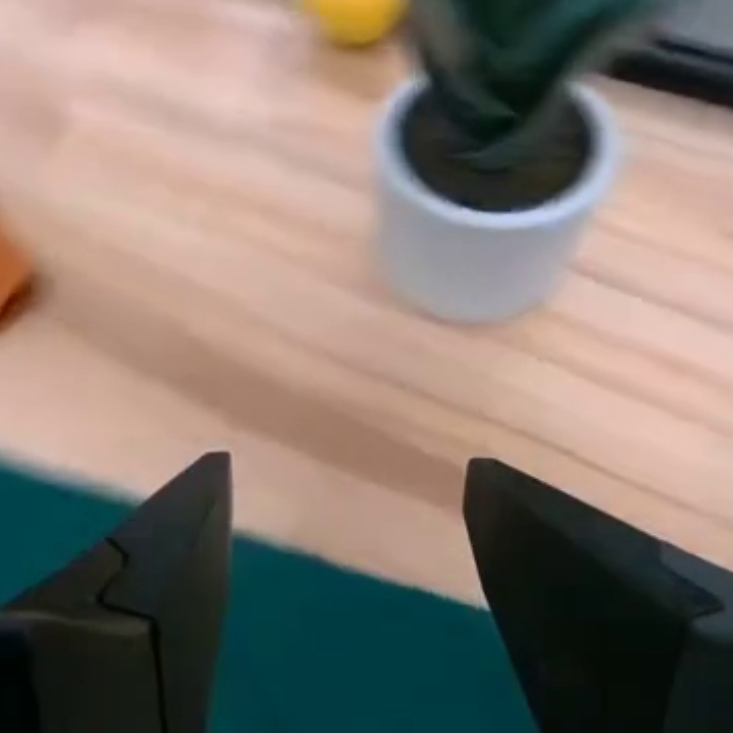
In the direction the gripper is pointing, how far off is the potted plant? No need to be exact.
About 16 cm.
What vertical correction in the tool frame aligns the tool tip with the potted plant? No need to be exact.
The potted plant is 5 cm up.
Side of the potted plant with respect to the end effector: left or right?
It's right for the potted plant.
